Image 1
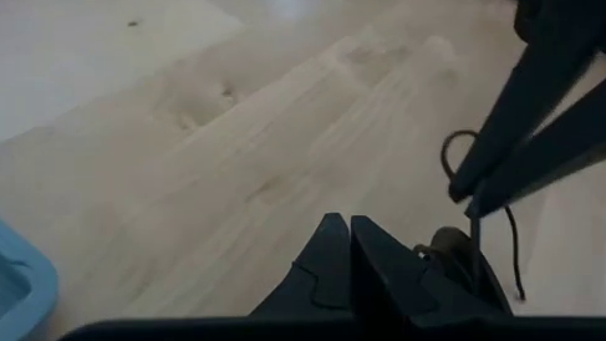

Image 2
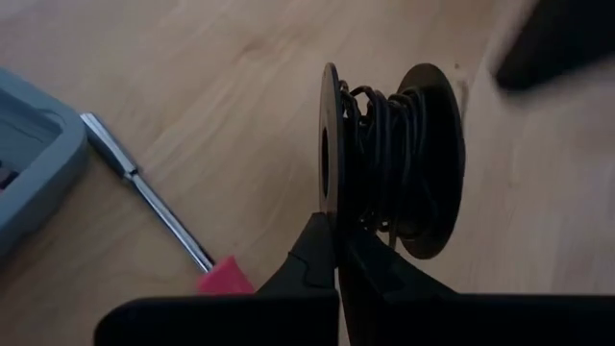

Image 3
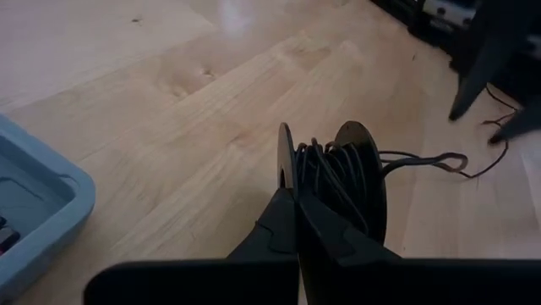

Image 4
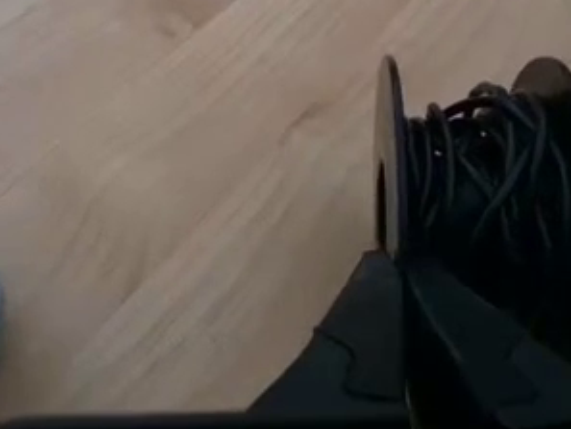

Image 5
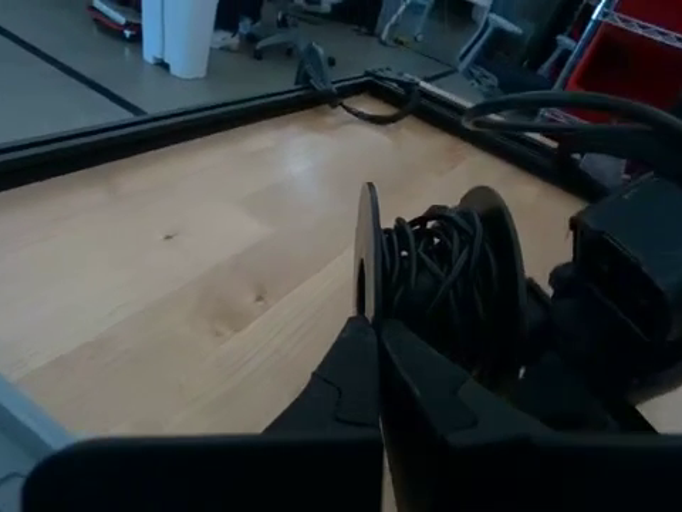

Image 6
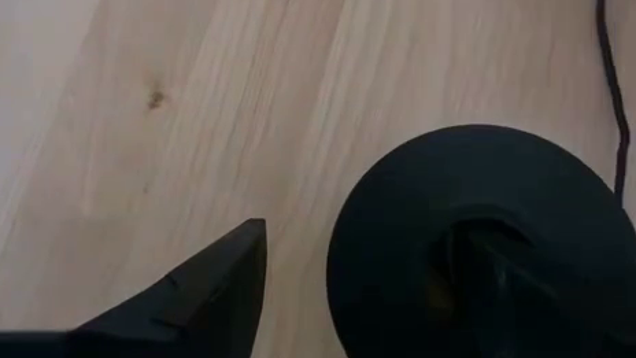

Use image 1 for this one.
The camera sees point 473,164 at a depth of 10.5 centimeters.
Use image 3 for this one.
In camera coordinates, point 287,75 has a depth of 24.7 centimeters.
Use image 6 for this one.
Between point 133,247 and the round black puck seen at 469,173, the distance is 9.8 centimeters.
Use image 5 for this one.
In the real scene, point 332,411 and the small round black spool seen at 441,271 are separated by 7.1 centimeters, point to point.
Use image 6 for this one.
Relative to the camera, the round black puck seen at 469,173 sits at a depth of 10.3 centimeters.
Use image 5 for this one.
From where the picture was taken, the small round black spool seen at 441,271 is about 12.6 centimeters away.
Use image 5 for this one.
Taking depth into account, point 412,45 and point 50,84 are 362.4 centimeters apart.
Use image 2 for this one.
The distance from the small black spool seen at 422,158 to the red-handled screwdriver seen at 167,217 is 10.1 centimeters.
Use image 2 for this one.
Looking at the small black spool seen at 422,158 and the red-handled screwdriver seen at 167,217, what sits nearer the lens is the small black spool.
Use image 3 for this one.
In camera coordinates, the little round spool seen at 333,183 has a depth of 12.7 centimeters.
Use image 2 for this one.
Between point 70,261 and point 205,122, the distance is 7.9 centimeters.
